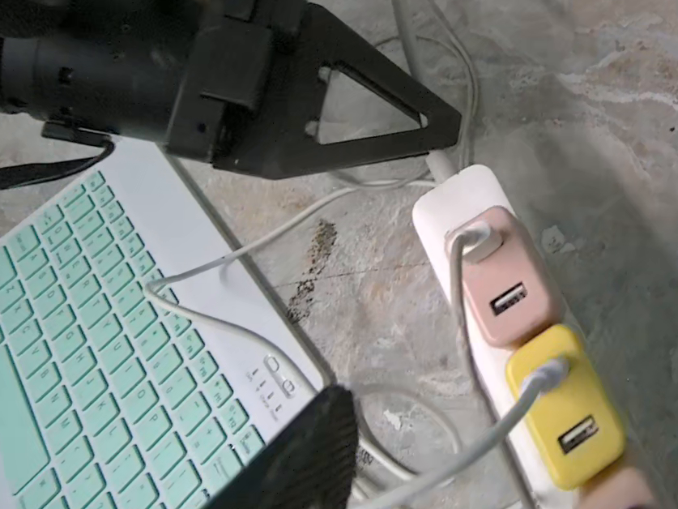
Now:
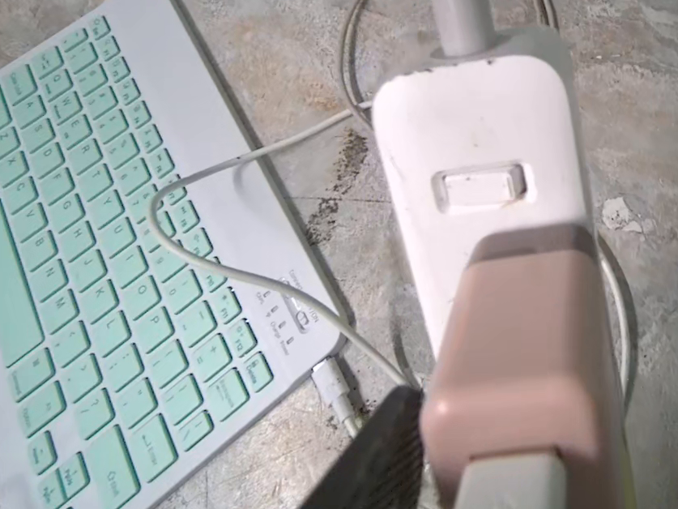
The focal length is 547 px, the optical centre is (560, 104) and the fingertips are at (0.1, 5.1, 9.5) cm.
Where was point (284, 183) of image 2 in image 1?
[265, 276]
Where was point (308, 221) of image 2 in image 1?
[288, 304]
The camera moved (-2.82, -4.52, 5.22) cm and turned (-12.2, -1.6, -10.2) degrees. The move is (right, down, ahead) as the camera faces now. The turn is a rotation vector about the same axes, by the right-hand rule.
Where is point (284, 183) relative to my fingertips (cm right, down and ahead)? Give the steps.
In image 1: (265, 276)
Lens distortion: small, but non-square pixels can throw off triangulation
Depth ≈ 28.2 cm
Right of the camera ≈ -14.3 cm
Down from the camera ≈ 3.8 cm
From the fingertips = (right, down, depth) - fingertips = (-14.3, 3.8, 28.2) - (0.1, 5.1, 9.5) = (-14.4, -1.3, 18.7) cm
Between the fingers? no
